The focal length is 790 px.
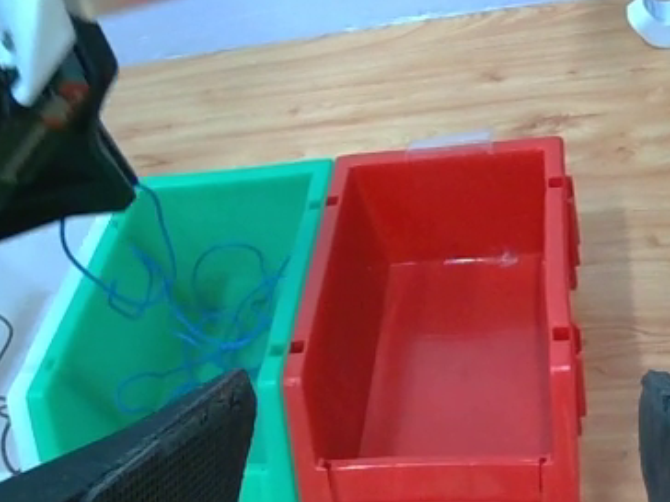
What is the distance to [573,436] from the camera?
11.79 inches

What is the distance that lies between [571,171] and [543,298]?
0.104m

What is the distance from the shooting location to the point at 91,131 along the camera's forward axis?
0.972 feet

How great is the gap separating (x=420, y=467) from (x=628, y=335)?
137 mm

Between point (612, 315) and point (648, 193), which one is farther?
point (648, 193)

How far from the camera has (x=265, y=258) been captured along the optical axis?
18.99 inches

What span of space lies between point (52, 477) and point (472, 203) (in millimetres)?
341

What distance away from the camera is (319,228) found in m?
0.393

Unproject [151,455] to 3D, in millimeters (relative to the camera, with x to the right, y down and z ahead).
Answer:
(-23, 27, 107)

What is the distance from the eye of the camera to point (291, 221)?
1.487 feet

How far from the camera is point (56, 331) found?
15.78 inches

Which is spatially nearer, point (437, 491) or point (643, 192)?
point (437, 491)

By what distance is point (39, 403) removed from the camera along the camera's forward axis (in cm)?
37.6

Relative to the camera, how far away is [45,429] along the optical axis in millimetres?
377

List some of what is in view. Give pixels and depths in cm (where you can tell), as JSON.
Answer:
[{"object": "blue cable", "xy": [164, 245]}, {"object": "red bin", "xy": [442, 315], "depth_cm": 43.1}]

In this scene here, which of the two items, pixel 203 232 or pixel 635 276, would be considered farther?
pixel 203 232

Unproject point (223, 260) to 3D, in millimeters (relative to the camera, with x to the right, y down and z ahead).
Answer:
(-63, 6, 489)

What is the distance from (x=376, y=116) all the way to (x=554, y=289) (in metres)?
0.282
